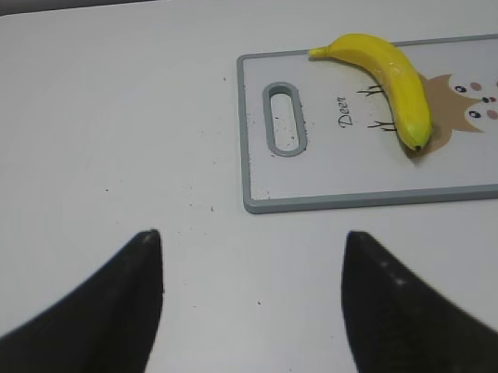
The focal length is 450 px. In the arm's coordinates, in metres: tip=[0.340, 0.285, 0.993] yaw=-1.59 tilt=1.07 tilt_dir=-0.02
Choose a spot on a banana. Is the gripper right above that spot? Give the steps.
Banana: at (367, 51)
Where the gripper would land: below the image
Offset right in the image ~ 0.129 m
Offset up in the image ~ 0.352 m
Image right, in the arm's axes = (cos(yaw), sin(yaw)) = (cos(-1.59), sin(-1.59)) = (-0.019, -1.000)
Image up, in the arm's axes = (-sin(yaw), cos(yaw)) = (1.000, -0.019)
Move = offset right * image right + offset up * image up = 0.129 * (-0.019, -1.000) + 0.352 * (1.000, -0.019) = (0.350, -0.136) m
Goal = tip + move = (0.340, 0.285) + (0.350, -0.136) = (0.690, 0.149) m
Length of the move = sqrt(0.350**2 + (-0.136)**2) = 0.375 m
Lined up (within 0.02 m)? 0.375 >= 0.02, so no
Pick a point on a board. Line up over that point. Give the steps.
Board: at (338, 155)
Where the gripper would land: below the image
Offset right in the image ~ 0.089 m
Offset up in the image ~ 0.229 m
Image right, in the arm's axes = (cos(yaw), sin(yaw)) = (cos(-1.59), sin(-1.59)) = (-0.019, -1.000)
Image up, in the arm's axes = (-sin(yaw), cos(yaw)) = (1.000, -0.019)
Move = offset right * image right + offset up * image up = 0.089 * (-0.019, -1.000) + 0.229 * (1.000, -0.019) = (0.227, -0.093) m
Goal = tip + move = (0.340, 0.285) + (0.227, -0.093) = (0.567, 0.192) m
Length of the move = sqrt(0.227**2 + (-0.093)**2) = 0.245 m
Lined up to begin with (within 0.02 m)? 0.245 >= 0.02, so no
